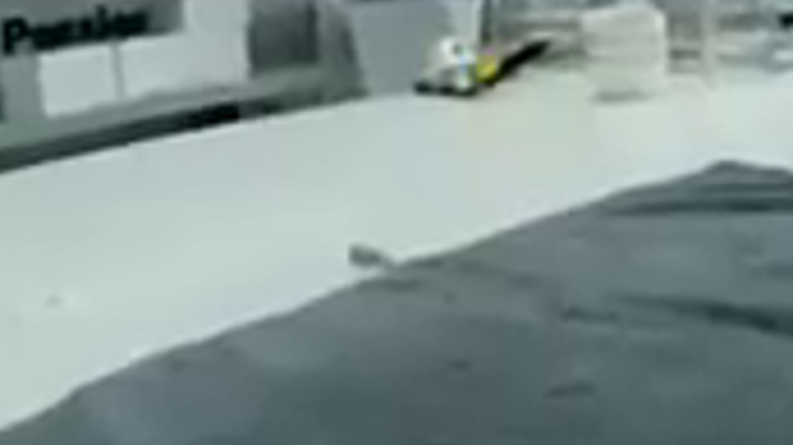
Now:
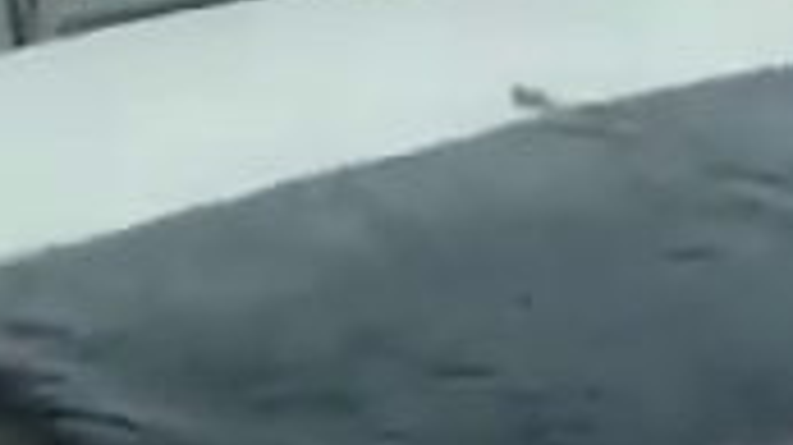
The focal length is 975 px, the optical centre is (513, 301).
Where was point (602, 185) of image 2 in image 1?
[468, 336]
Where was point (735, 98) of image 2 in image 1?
[556, 242]
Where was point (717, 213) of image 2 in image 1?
[579, 352]
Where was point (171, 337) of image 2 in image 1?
out of view
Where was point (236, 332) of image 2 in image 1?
out of view
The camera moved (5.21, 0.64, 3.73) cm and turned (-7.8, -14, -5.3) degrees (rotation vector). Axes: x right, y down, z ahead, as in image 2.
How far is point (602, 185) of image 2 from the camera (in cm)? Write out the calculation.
Same point in image 1: (468, 336)
Lens distortion: small
Corrected for the turn = (468, 336) rotated by (7.8, 14, 5.3) degrees = (712, 209)
Parallax in x = 712 − 602 = 110 px
Pixels from centre = 712 − 513 = 199 px
Depth = (focal length × move right − pixels from centre × move ahead) / parallax = (975 × 5.21 − 199 × 3.73) / 110 = (5079.75 − 742.27) / 110 = 4337.48 / 110 = 39.4 cm
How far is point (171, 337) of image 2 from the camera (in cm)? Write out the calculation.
Same point in image 1: out of view, so can't triangulate
Estimated depth ≈ 28.7 cm
